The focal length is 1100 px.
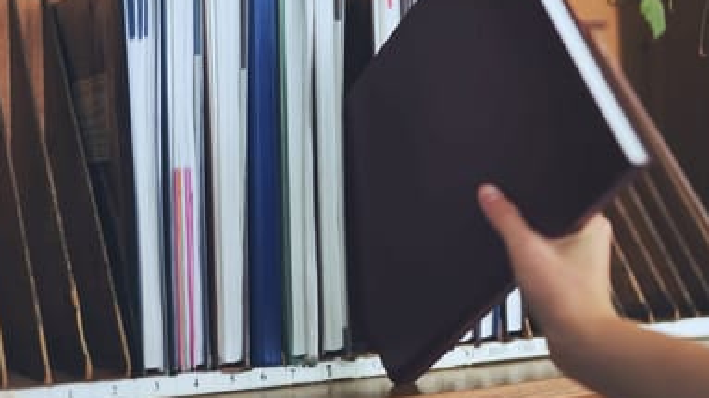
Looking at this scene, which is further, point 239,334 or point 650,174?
point 650,174

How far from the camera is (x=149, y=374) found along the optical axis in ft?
2.57

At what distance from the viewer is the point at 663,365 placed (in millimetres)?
650

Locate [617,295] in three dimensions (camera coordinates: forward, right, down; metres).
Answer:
(1.11, 0.26, 0.10)

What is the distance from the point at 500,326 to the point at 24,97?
43 centimetres

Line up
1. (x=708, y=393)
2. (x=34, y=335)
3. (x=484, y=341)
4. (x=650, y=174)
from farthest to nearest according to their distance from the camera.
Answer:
(x=650, y=174) → (x=484, y=341) → (x=34, y=335) → (x=708, y=393)

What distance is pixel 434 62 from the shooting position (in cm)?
79

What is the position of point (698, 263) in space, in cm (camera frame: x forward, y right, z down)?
(119, 37, 7)

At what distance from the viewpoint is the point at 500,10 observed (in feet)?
2.37

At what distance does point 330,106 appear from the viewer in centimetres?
86

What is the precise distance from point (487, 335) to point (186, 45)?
1.16ft

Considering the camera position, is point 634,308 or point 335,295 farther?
point 634,308

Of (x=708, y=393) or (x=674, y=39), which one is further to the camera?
(x=674, y=39)

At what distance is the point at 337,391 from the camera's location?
31.9 inches

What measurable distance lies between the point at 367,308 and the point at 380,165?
4.4 inches

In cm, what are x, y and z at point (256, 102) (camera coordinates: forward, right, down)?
(83, -7, -7)

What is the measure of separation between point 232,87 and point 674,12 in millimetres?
613

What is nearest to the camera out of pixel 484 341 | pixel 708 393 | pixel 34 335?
pixel 708 393

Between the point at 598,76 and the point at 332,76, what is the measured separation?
259 millimetres

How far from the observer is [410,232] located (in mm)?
813

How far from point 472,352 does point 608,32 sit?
54cm

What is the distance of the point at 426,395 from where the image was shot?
0.79m

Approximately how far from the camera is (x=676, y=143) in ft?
4.04
